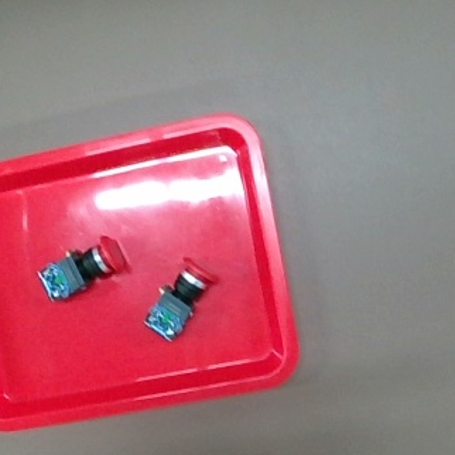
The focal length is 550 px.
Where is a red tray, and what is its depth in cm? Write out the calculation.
Location: (178, 191)
Endpoints: (87, 143), (141, 409)
Apparent size = √((141 − 87)² + (409 − 143)²) = 271 px
Physical size ≈ 26.4 cm
Depth = focal length × physical size ÷ apparent size = 550 × 26.4 ÷ 271 = 53.6 cm
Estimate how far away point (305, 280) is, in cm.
54.3
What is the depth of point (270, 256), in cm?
51.6
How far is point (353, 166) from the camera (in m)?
0.531
